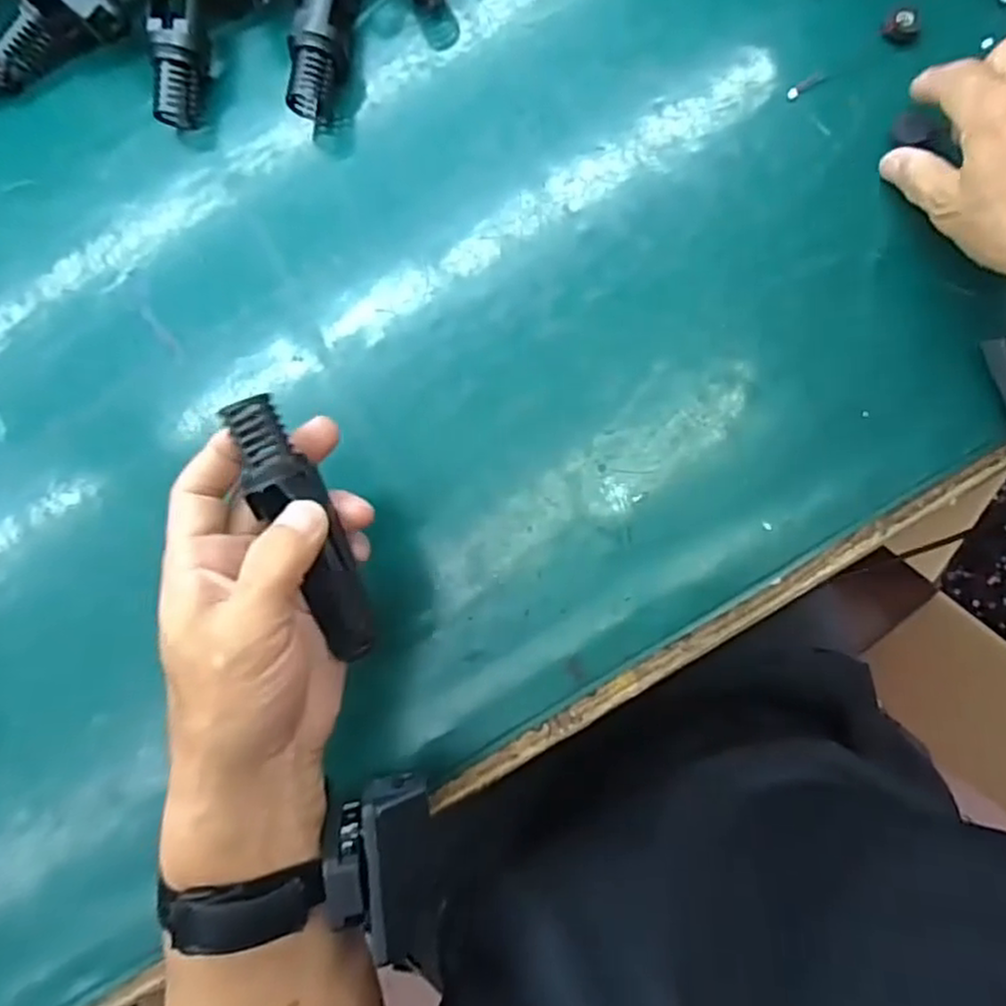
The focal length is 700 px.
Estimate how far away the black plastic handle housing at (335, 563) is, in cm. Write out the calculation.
Edge pixels: (234, 402), (371, 645)
True size ≈ 12.3 cm
Size in the image = √((371 - 234)² + (645 - 402)²) = 279 px
Distance = focal length · true size / size in the image = 700 · 12.3 / 279 = 30.9 cm
